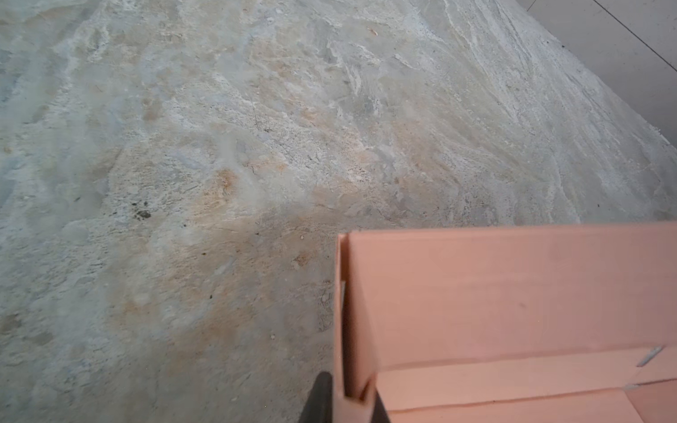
Depth-wise, pixel 161,133 or pixel 461,191: which comes first?
Answer:
It looks like pixel 161,133 is nearer.
In this image, which is closer: pixel 24,119 or pixel 431,153?
Answer:
Pixel 24,119.
Need the farther of pixel 225,275 and pixel 254,417 from the camera.
Answer:
Pixel 225,275 is the more distant one.
Pixel 668,208 is how far from the camera? Measure in millimetres.
Answer:
I'd estimate 329mm.
Estimate the true distance between pixel 461,191 and pixel 668,208. Measure in millimetres.
Answer:
Straight line: 286mm.
Between pixel 225,275 and pixel 161,133, what's the distance? Measure in millimetres.
Answer:
Close to 91mm.
